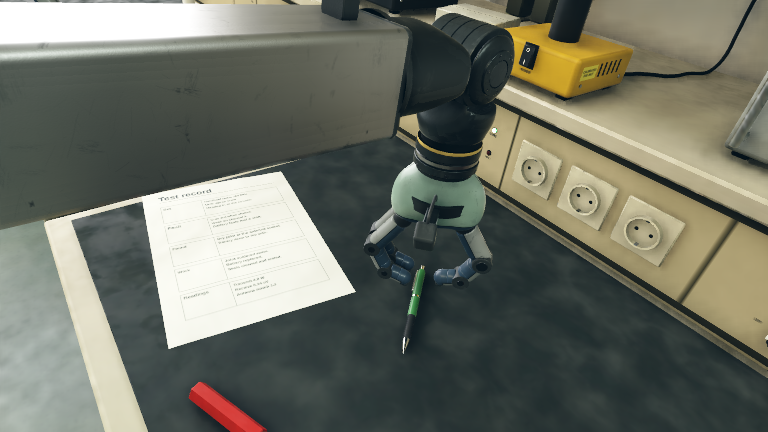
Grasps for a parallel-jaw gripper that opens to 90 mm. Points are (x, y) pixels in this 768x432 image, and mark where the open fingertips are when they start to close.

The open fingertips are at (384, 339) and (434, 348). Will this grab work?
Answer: No

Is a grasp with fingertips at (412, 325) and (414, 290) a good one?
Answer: No

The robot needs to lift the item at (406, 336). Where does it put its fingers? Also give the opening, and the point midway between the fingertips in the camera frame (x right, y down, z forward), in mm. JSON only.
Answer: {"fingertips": [[400, 303], [426, 309]], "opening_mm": 31, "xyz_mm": [35, 108, 539]}

